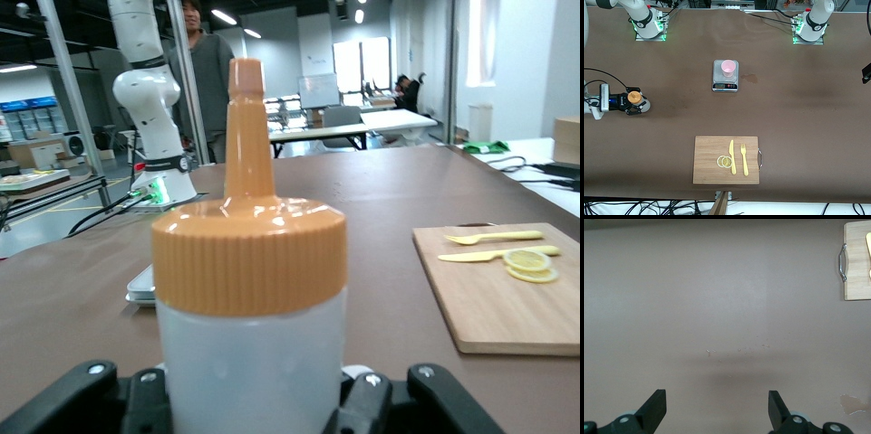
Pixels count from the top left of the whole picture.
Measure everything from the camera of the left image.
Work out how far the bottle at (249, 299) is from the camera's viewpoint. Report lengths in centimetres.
around 7.8 cm
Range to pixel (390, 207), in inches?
around 33.7 in
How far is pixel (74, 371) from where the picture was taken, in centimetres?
around 10.0 cm
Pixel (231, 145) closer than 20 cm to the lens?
yes
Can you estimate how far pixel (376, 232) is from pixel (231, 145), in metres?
around 0.651 m
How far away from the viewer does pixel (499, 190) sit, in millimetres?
around 891 mm
